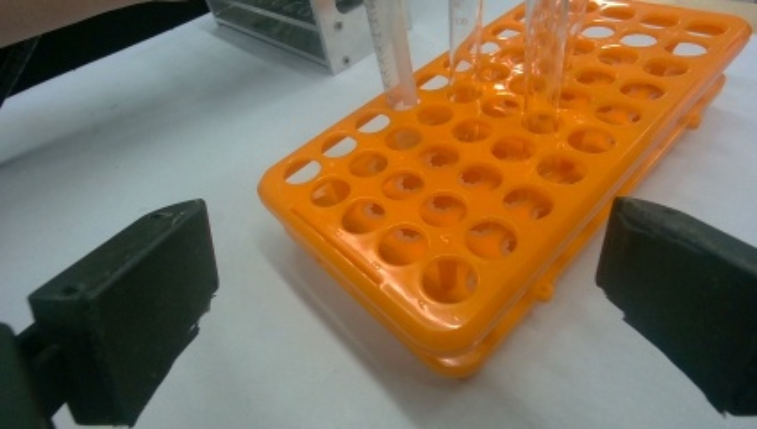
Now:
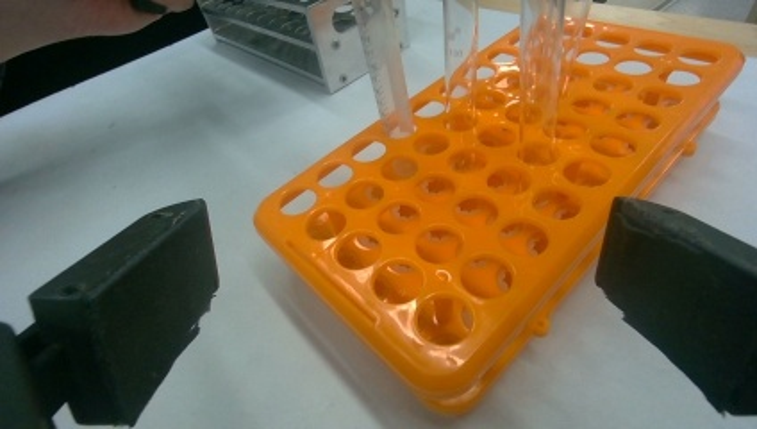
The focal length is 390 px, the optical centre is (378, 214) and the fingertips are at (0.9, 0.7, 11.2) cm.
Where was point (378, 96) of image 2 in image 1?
[382, 68]
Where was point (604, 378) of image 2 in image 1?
[607, 343]
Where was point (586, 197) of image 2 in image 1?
[591, 163]
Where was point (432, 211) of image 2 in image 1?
[437, 179]
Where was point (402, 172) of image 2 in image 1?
[406, 142]
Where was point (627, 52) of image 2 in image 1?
[633, 26]
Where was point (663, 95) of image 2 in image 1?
[668, 66]
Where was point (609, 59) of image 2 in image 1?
[615, 33]
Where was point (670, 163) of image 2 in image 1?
[674, 135]
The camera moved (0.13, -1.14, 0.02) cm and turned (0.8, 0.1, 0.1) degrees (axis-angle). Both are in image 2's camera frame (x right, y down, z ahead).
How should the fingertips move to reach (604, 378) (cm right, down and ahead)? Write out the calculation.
In image 1: (607, 343)
Lens distortion: small
With the camera's turn undone = (607, 343) rotated by (-0.8, -0.1, -0.1) degrees = (607, 349)
Disparity in y = 349 - 378 = -29 px
Pixels from centre = 349 - 214 = 135 px
Depth = (focal length * move down - pixels from centre * move ahead) / disparity = (390 * (-1.14) - 135 * 0.02) / (-29) = (-444.6 - 2.7) / (-29) = -447.3 / (-29) = 15.4 cm
Right of the camera = (x - centre x) * depth / focal length = (604 - 378) * 15.4 / 390 = 8.9 cm
Down from the camera = (y - centre y) * depth / focal length = (378 - 214) * 15.4 / 390 = 6.5 cm
Offset = (right, down, depth) - fingertips = (8.9, 6.5, 15.4) - (0.9, 0.7, 11.2) = (8.0, 5.8, 4.2) cm
Is that point where the fingertips would close? no
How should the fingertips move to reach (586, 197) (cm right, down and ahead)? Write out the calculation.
In image 1: (591, 163)
Lens distortion: small
With the camera's turn undone = (591, 163) rotated by (-0.8, -0.1, -0.1) degrees = (590, 168)
Disparity in y = 168 - 197 = -29 px
Pixels from centre = 168 - 214 = -46 px
Depth = (focal length * move down - pixels from centre * move ahead) / disparity = (390 * (-1.14) - (-46) * 0.02) / (-29) = (-444.6 - (-0.92)) / (-29) = -443.68 / (-29) = 15.3 cm
Right of the camera = (x - centre x) * depth / focal length = (586 - 378) * 15.3 / 390 = 8.2 cm
Down from the camera = (y - centre y) * depth / focal length = (197 - 214) * 15.3 / 390 = -0.7 cm
Offset = (right, down, depth) - fingertips = (8.2, -0.7, 15.3) - (0.9, 0.7, 11.2) = (7.3, -1.4, 4.1) cm
Is that point where the fingertips would close? no
